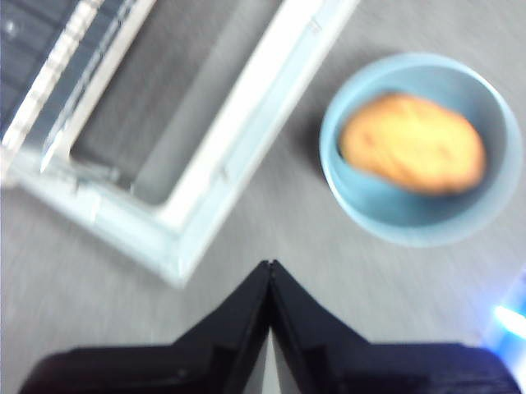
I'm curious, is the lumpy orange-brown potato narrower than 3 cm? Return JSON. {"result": false}
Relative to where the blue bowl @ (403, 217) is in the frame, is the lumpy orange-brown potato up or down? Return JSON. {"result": "up"}
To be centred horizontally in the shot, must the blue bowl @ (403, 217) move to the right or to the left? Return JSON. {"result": "left"}
